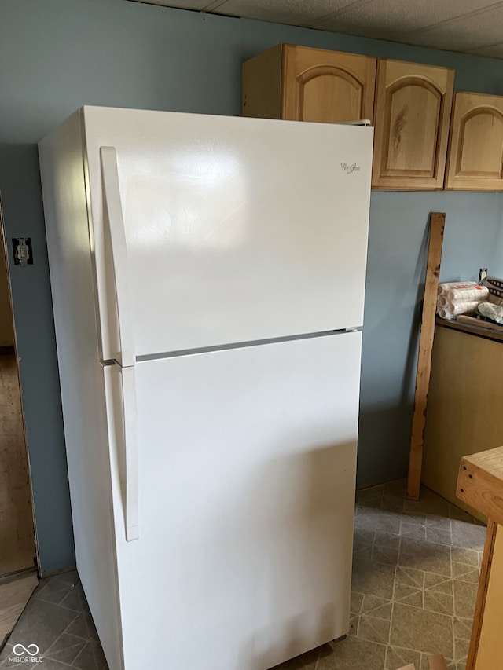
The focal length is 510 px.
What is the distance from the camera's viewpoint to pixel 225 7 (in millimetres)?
1906

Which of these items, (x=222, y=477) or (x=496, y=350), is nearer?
(x=222, y=477)

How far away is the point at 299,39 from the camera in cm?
216

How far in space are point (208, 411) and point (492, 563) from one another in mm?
794

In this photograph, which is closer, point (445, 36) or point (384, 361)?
point (445, 36)

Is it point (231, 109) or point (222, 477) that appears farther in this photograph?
point (231, 109)

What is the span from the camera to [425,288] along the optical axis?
264 centimetres

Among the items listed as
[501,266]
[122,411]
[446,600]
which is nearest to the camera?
[122,411]

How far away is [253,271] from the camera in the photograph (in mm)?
1396

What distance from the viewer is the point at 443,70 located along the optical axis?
2.21m

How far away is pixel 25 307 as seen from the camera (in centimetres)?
193

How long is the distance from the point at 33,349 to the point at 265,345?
1.03 m

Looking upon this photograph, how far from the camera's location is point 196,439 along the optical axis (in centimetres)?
141

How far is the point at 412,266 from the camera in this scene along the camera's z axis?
2693mm

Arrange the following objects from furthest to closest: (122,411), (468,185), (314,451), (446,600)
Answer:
(468,185), (446,600), (314,451), (122,411)

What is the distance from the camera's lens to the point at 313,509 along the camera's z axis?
1668 millimetres

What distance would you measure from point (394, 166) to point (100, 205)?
1514 mm

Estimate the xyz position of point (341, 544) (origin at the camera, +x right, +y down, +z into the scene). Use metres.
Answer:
(0.31, 0.72, 1.76)

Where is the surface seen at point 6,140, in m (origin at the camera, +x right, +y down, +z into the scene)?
(-0.85, -0.67, 1.78)

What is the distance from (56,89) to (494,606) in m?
2.05

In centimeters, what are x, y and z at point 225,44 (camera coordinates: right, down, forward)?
(-10, -115, 202)

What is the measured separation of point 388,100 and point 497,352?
1248 millimetres

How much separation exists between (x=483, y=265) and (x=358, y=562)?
177 cm
